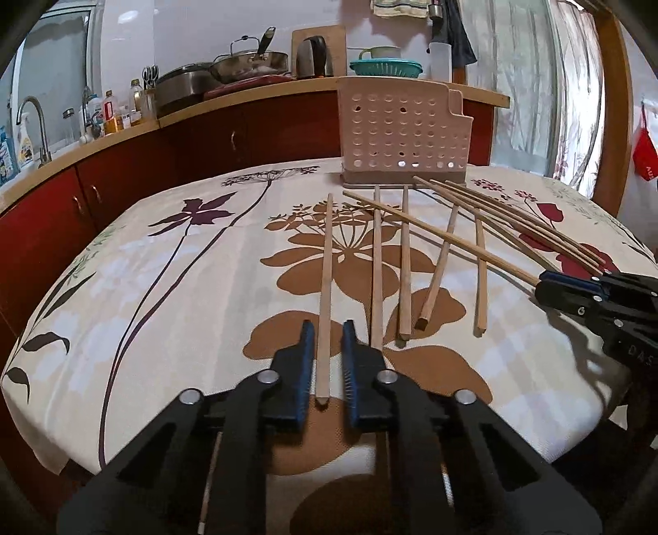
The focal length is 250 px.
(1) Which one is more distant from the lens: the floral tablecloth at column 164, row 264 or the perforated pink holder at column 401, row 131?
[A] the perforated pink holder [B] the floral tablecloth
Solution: A
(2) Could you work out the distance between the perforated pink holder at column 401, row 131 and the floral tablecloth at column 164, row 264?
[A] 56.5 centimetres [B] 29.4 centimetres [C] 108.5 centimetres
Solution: B
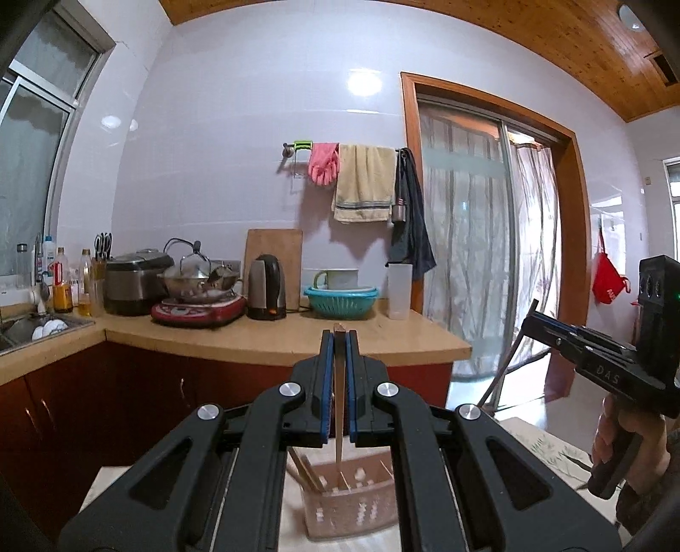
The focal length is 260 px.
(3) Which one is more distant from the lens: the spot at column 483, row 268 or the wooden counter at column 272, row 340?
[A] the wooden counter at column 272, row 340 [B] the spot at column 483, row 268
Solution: B
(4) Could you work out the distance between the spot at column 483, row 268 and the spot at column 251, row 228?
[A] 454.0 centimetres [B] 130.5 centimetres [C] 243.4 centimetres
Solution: B
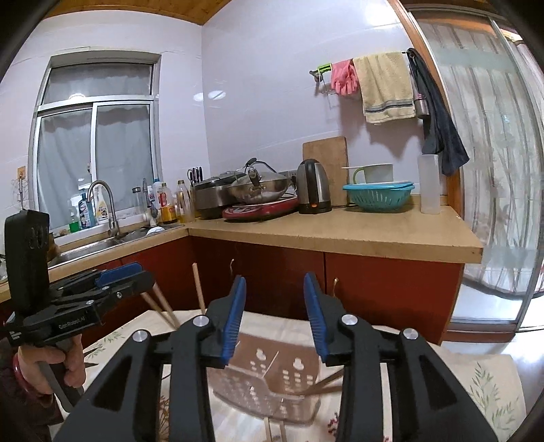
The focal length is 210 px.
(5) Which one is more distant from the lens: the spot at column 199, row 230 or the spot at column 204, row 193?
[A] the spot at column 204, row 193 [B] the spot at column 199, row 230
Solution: A
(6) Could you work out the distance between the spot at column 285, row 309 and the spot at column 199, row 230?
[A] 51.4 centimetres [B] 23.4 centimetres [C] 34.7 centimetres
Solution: A
